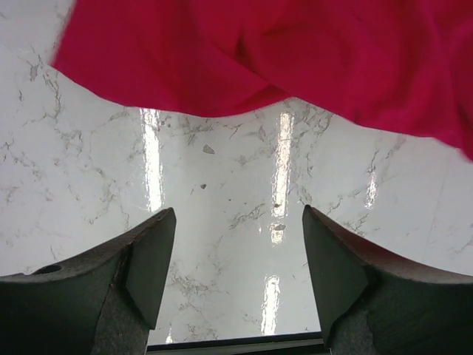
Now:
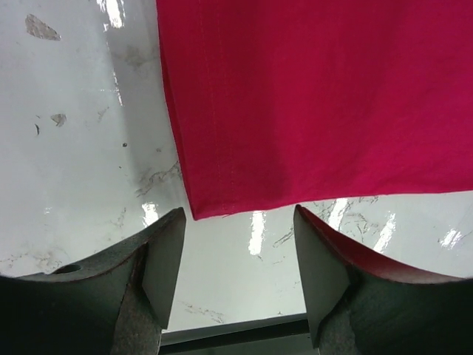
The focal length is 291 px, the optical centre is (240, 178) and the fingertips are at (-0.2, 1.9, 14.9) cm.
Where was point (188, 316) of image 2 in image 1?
[243, 324]
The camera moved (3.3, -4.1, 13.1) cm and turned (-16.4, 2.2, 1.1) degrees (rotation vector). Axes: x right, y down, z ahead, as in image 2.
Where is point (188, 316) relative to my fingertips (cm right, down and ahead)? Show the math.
Match in image 1: (243, 324)
Lens distortion: small
With the camera's turn undone = (243, 324) rotated by (16.4, -2.2, -1.1) degrees = (234, 231)
Parallax in y = 231 − 316 = -85 px
Pixels from centre = 231 − 178 = 53 px
Depth = (focal length × move down − pixels from centre × move ahead) / parallax = (291 × (-4.1) − 53 × 13.1) / (-85) = (-1193.1 − 694.3) / (-85) = -1887.4 / (-85) = 22.2 cm
Right of the camera = (x − centre x) × depth / focal length = (188 − 240) × 22.2 / 291 = -4.0 cm
Down from the camera = (y − centre y) × depth / focal length = (316 − 178) × 22.2 / 291 = 10.5 cm
From the fingertips = (right, down, depth) − fingertips = (-4.0, 10.5, 22.2) − (-0.2, 1.9, 14.9) = (-3.8, 8.6, 7.3) cm
Between the fingers? no
